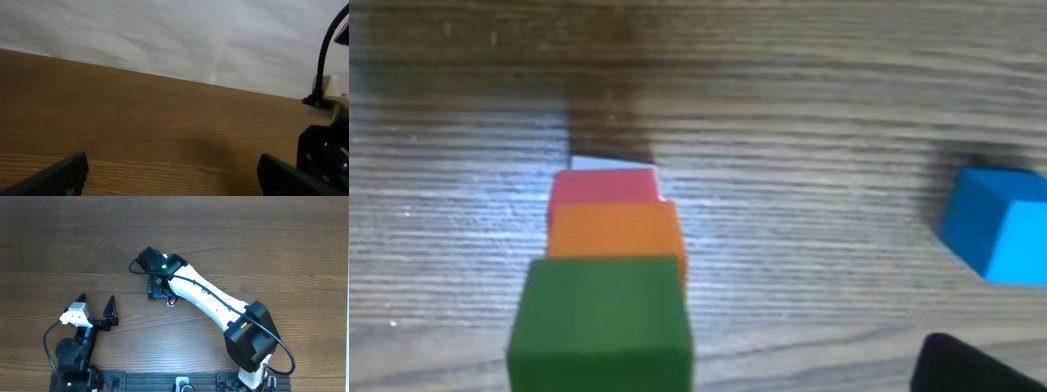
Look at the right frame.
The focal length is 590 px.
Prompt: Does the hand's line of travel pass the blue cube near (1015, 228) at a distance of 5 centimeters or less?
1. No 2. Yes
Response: 1

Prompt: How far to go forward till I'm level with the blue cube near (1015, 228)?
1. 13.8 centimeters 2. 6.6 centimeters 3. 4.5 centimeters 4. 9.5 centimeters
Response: 2

